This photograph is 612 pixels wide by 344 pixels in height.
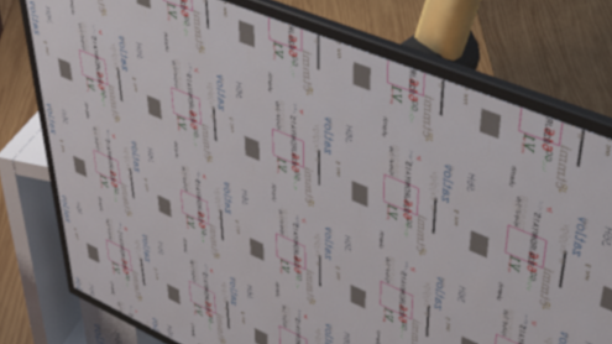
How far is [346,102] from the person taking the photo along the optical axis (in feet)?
2.59

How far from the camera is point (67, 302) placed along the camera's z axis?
1248 millimetres

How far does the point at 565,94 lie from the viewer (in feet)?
9.54

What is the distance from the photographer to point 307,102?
0.81 m
